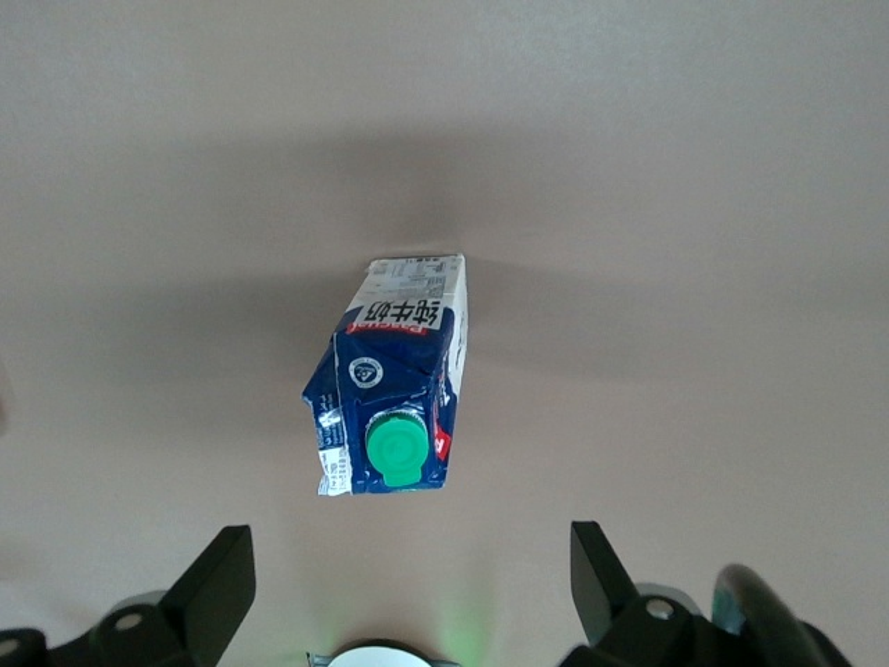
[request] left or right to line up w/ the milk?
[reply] left
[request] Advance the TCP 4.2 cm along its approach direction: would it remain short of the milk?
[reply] yes
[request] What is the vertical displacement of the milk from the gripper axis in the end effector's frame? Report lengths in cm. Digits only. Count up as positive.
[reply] 2
